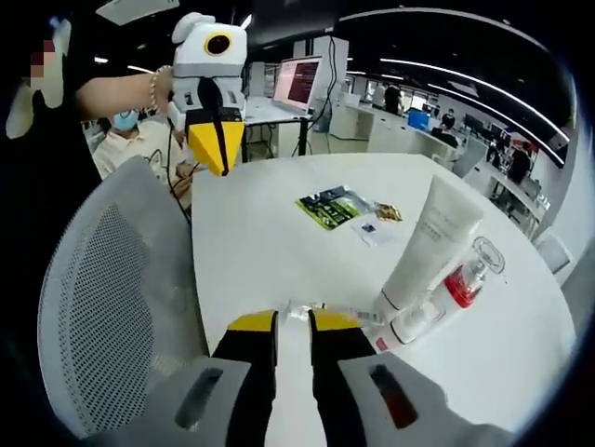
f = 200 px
A string stretched from the screen at (297, 84) to the white tube at (432, 242) would measure 0.742 metres.
The scene depth at the screen at (297, 84) is 0.624 metres.
The white tube at (432, 242) and the spot at (310, 237) differ in depth, and the closer of them is the white tube at (432, 242).
The spot at (221, 170) and the spot at (193, 196) are 0.352 metres apart.
